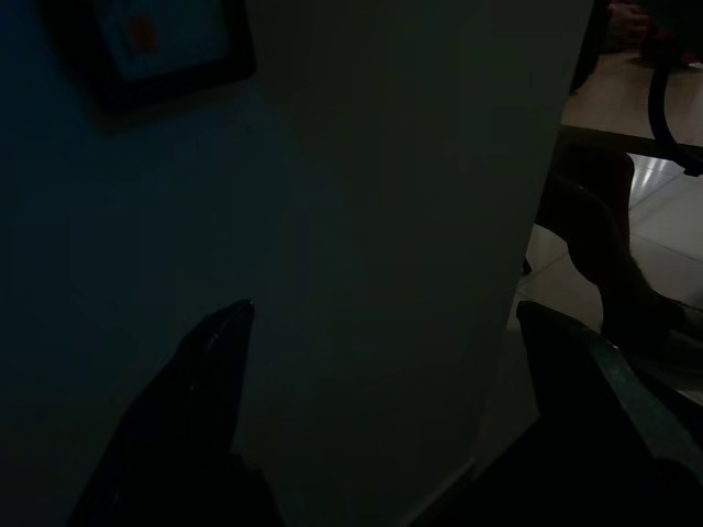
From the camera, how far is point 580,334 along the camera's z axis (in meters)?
0.090

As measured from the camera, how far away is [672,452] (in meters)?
0.066

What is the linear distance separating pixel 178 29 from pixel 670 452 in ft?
0.745

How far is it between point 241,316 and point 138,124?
0.161 m

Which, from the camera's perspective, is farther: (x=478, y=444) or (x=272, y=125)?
(x=478, y=444)

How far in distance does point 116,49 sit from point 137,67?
1.0 cm

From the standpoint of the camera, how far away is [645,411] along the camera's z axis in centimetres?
7.3

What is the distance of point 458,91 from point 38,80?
0.273 m

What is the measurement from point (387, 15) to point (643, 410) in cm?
27.2

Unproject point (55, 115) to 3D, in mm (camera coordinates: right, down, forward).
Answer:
(-136, -66, 202)

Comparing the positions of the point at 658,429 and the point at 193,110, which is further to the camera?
the point at 193,110

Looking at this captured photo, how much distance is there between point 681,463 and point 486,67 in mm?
349

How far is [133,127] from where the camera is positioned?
0.726 ft

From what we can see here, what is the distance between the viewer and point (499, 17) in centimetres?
34.0

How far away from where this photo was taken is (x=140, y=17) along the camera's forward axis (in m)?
0.191

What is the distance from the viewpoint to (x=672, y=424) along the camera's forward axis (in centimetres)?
7.2

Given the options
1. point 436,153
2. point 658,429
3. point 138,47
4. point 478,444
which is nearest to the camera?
point 658,429

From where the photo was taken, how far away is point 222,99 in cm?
23.9

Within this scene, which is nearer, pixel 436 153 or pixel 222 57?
pixel 222 57

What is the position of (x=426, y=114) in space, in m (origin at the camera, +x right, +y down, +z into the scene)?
(0.052, -0.112, 0.341)

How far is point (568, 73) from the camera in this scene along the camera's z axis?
1.439ft

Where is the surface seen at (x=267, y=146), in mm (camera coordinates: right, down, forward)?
(-53, -69, 268)

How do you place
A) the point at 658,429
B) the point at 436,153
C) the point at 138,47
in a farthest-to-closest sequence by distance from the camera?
the point at 436,153 > the point at 138,47 > the point at 658,429
